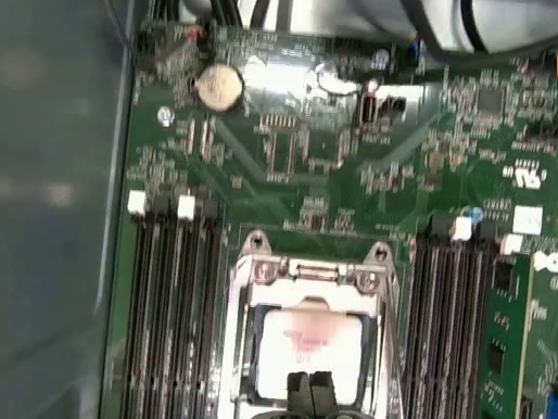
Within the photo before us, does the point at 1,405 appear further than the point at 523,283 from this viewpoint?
No

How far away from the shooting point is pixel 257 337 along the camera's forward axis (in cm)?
19.0

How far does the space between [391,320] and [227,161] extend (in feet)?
0.337

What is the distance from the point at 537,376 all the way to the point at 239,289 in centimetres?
14.3

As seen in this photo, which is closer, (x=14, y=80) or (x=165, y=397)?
(x=14, y=80)

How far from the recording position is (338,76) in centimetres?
19.6

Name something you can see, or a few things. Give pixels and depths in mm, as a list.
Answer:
- cpu (307, 340): 186 mm
- metal-framed socket (253, 271): 190 mm

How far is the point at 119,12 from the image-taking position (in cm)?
17.9

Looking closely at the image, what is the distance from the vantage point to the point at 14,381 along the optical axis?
0.130m

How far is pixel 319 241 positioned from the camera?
0.194m

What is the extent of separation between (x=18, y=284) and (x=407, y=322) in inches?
5.99

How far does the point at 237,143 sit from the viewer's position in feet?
0.640

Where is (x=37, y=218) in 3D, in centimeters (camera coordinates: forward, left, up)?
(13.4, 7.5, -0.3)

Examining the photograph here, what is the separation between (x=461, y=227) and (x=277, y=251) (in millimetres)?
79

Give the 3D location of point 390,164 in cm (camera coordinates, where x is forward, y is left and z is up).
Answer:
(19.5, -5.1, 2.0)

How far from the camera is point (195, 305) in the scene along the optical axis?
0.191m

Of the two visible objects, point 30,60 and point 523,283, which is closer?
point 30,60

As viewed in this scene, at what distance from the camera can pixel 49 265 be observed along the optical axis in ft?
0.472
